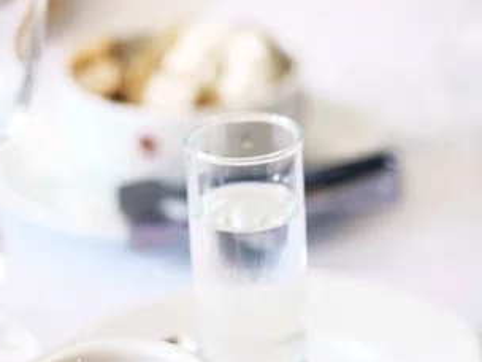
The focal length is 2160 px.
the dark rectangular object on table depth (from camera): 0.893 meters
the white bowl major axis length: 0.100 meters
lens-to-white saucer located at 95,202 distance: 0.917 meters
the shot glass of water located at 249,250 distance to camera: 0.766 meters
